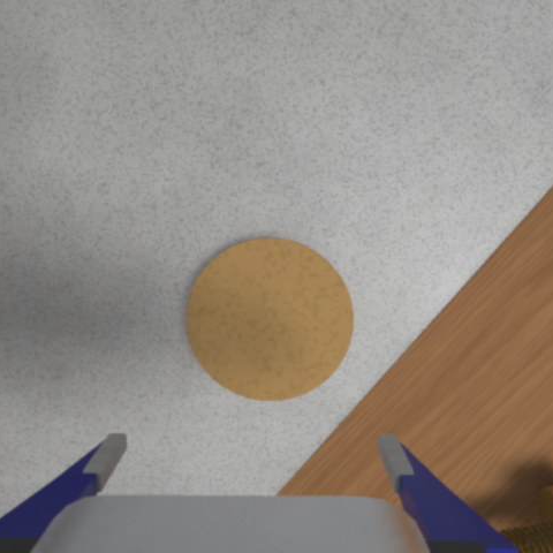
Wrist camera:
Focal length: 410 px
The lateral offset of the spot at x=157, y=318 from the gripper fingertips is 5 centimeters to the left.
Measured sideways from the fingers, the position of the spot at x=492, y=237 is 12 centimeters to the right.
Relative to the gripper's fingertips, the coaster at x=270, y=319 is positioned 1 centimeter to the right, 3 centimeters up and 6 centimeters forward.
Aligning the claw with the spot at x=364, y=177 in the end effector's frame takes 5 centimeters to the right and 10 centimeters up.
